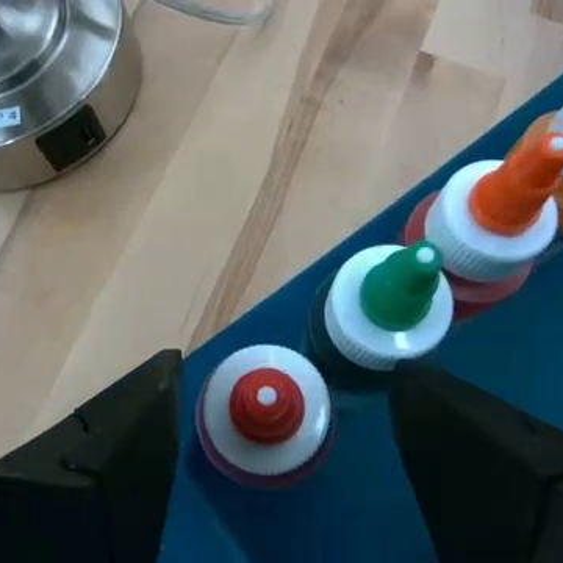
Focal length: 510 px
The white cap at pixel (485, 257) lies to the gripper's right.
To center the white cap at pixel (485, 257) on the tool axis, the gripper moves 4.4 cm right and 2.2 cm up.
